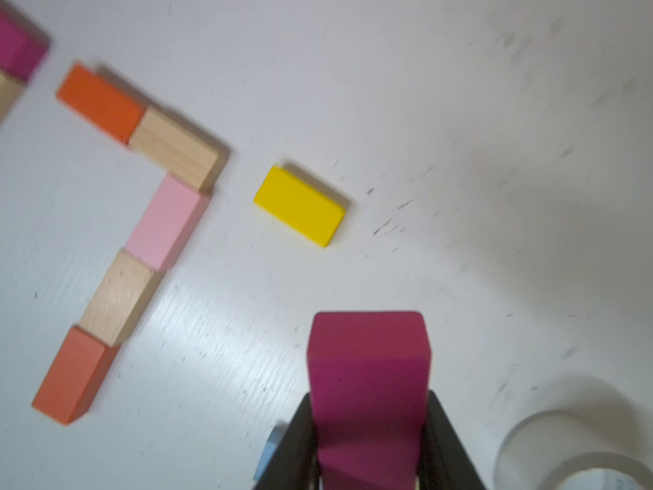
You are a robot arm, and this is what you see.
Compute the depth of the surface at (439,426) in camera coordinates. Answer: 0.078 m.
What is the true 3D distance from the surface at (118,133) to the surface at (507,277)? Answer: 0.298 m or so.
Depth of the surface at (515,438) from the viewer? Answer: 0.207 m, roughly.
